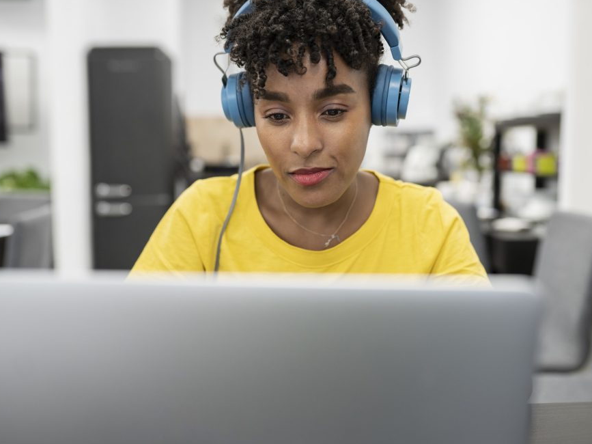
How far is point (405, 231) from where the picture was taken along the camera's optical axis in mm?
1021

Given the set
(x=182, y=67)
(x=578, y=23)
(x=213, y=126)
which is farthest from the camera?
(x=182, y=67)

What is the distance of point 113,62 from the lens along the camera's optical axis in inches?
124

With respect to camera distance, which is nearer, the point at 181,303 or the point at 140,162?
the point at 181,303

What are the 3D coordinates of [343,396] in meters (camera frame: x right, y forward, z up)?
(0.04, 0.44, -0.14)

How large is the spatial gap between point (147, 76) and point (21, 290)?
294 centimetres

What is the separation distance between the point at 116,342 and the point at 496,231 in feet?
8.74

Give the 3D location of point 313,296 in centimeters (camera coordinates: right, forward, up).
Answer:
(1, 42, -6)

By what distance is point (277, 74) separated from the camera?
89 centimetres

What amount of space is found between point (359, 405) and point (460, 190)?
385 cm

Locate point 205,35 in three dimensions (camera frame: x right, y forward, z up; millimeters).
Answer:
(-1277, 7755, 2646)

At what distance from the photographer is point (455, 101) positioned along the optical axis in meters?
4.89

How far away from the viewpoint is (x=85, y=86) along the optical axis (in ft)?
10.5

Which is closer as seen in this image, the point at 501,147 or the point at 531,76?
the point at 501,147

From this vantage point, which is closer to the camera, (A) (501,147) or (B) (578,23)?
(B) (578,23)

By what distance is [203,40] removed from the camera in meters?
7.76

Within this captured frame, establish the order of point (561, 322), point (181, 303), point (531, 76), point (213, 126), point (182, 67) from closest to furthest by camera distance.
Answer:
1. point (181, 303)
2. point (561, 322)
3. point (531, 76)
4. point (213, 126)
5. point (182, 67)

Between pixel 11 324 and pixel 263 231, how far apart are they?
60 cm

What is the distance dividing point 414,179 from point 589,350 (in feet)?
12.0

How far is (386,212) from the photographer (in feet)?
3.39

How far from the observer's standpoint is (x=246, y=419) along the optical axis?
0.45m

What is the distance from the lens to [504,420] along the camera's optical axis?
1.43 ft

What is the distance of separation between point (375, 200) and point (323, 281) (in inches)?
25.6
